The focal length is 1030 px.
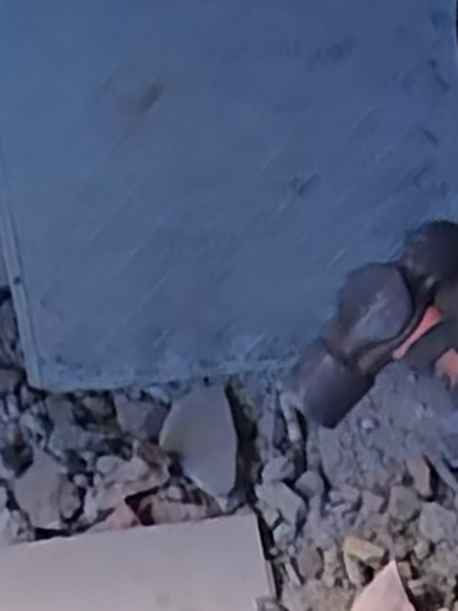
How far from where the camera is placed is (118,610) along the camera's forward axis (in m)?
0.569

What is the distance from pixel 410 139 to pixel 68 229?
21.4cm

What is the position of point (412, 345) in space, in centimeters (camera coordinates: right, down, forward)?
(9.0, 2.0, 50.6)

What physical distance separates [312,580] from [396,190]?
0.247 metres

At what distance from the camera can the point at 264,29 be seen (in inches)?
23.89

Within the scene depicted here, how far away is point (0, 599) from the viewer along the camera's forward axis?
0.575 metres

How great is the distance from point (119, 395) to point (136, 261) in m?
0.095

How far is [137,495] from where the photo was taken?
621mm

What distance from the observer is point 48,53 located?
62.1cm

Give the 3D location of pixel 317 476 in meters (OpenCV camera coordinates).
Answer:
(0.055, 0.107, 0.639)

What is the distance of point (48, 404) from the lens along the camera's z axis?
26.16 inches

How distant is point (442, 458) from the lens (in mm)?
634

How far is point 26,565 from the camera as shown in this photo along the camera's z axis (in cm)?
58.4

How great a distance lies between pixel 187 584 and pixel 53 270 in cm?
21.0

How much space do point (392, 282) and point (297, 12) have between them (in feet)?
0.597

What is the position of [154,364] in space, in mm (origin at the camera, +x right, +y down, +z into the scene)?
(-49, 40, 686)

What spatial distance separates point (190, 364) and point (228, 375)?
1.09 inches

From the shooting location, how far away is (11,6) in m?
0.608
